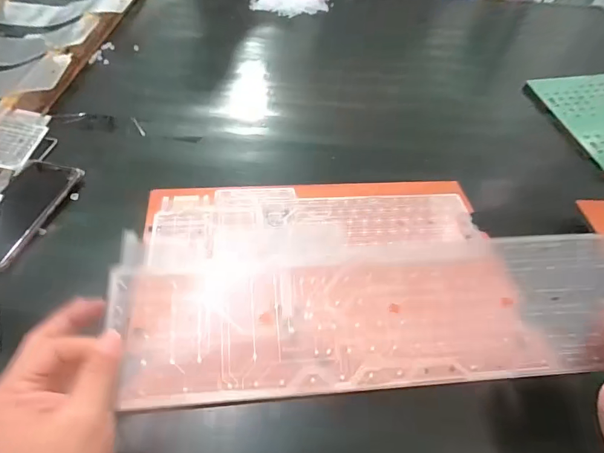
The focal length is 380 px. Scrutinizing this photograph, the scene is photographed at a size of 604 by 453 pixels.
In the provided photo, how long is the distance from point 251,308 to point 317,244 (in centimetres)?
18.6

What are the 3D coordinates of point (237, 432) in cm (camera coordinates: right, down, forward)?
(-9.1, 28.8, 51.8)

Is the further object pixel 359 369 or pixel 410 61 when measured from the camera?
pixel 410 61

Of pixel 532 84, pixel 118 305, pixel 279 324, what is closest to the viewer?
pixel 118 305

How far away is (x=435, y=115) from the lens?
2.621 metres

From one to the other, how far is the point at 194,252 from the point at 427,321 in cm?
19.7

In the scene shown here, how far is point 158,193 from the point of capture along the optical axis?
0.492 m

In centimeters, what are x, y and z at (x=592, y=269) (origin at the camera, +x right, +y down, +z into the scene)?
(23.5, 3.5, 31.9)

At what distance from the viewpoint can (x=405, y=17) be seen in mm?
2364

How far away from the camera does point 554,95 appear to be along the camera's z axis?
738 millimetres

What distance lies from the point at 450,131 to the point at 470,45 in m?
0.513

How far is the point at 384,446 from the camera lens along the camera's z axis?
0.517m

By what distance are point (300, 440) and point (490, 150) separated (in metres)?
2.301

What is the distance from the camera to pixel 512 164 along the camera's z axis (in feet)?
7.192

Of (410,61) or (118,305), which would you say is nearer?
(118,305)

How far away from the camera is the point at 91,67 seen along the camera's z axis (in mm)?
709

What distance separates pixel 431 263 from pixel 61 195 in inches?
18.48

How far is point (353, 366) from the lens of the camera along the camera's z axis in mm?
291

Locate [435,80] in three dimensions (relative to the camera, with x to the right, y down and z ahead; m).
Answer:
(0.866, -0.950, 2.555)

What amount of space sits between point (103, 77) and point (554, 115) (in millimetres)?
816

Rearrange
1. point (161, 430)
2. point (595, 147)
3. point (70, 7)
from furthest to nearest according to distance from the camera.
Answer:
point (70, 7), point (595, 147), point (161, 430)

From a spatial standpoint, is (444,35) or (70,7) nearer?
(70,7)

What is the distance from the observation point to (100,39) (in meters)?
0.758
